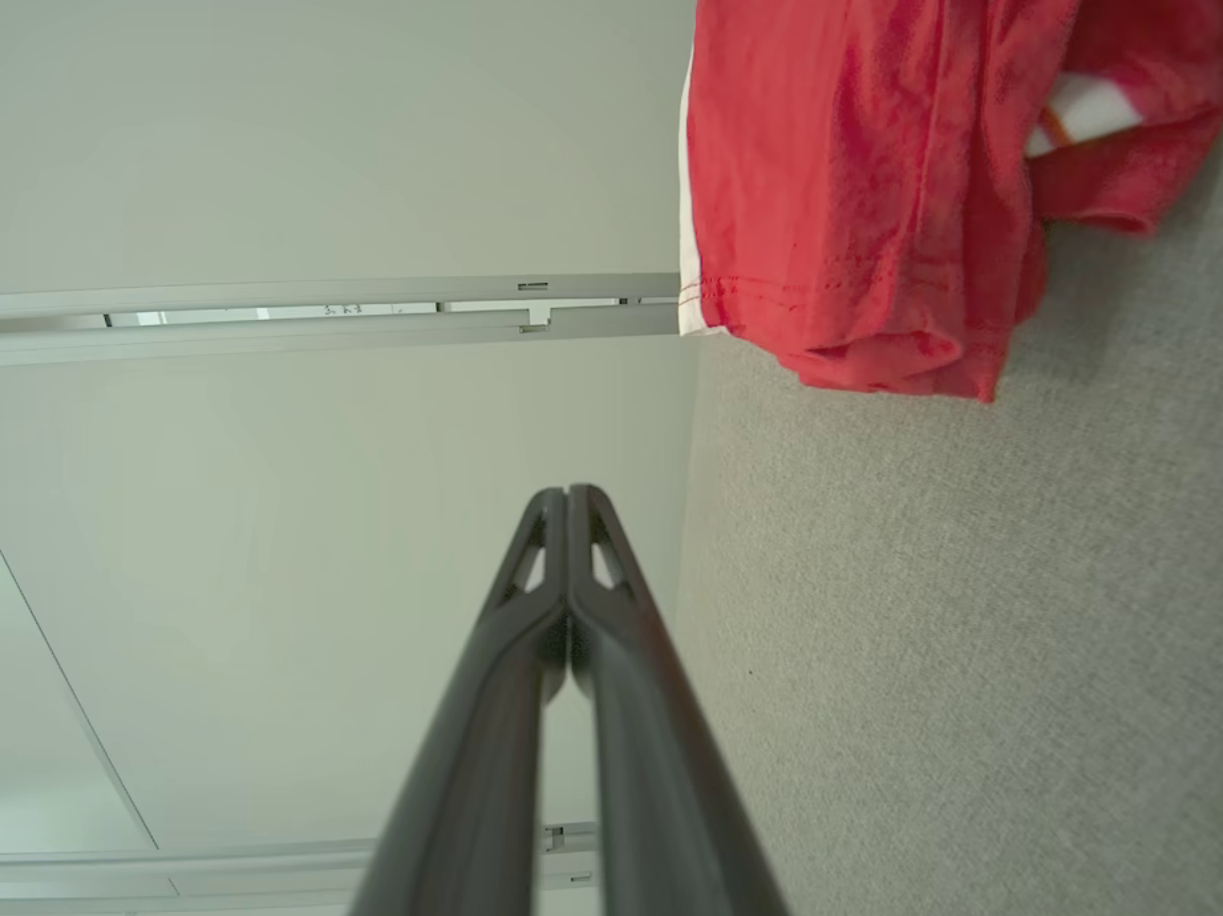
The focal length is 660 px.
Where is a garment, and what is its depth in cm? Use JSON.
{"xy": [866, 175], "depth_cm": 13.9}
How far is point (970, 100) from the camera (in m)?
0.13
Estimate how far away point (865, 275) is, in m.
0.14
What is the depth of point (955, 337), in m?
0.14
